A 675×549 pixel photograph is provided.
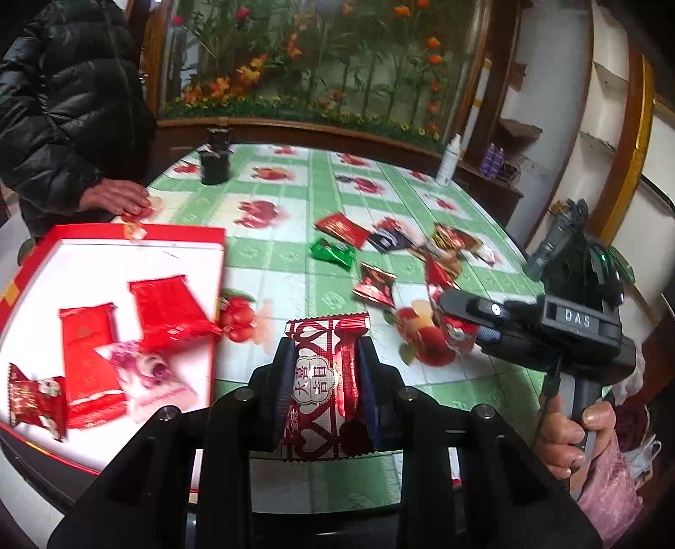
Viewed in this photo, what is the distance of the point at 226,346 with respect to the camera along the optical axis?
0.201 meters

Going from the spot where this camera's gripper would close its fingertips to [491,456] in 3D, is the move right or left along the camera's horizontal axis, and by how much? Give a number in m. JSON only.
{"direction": "right", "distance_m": 0.044}

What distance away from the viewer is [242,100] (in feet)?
3.638

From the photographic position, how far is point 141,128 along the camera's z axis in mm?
434

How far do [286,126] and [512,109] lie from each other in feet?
5.116

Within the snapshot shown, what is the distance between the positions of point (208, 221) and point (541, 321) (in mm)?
381

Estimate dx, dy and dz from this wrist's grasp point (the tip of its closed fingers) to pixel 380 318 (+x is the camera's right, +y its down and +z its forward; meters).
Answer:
(0.057, 0.007, 0.128)

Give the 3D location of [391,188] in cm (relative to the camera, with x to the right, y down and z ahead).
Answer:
(15.7, -20.7, 57.2)

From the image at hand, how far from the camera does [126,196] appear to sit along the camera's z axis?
313 mm

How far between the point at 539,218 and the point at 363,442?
1.535 meters

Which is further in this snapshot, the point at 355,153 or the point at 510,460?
the point at 355,153

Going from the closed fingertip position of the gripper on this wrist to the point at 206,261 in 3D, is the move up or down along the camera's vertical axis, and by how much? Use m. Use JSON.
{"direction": "up", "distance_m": 0.051}

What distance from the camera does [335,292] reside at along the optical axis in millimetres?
275

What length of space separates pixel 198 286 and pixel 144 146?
1.730 ft

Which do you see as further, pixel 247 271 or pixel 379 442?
pixel 247 271

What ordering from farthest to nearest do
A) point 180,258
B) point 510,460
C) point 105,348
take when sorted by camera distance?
point 180,258
point 105,348
point 510,460

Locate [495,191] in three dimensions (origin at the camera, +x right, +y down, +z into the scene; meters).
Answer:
(1.101, -0.546, 1.345)

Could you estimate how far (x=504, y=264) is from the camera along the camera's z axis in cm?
41.4

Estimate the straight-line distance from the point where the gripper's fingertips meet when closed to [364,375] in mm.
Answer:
42

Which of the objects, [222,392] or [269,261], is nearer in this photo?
[222,392]

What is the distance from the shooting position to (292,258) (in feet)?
1.004

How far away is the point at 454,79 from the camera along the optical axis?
42.69 inches

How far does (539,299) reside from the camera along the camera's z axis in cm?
11.3

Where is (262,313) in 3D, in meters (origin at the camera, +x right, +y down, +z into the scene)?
(-0.058, 0.034, 0.235)

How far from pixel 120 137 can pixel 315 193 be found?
1.464ft

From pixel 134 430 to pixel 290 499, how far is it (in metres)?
0.112

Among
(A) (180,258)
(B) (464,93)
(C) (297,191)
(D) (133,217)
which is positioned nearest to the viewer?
(A) (180,258)
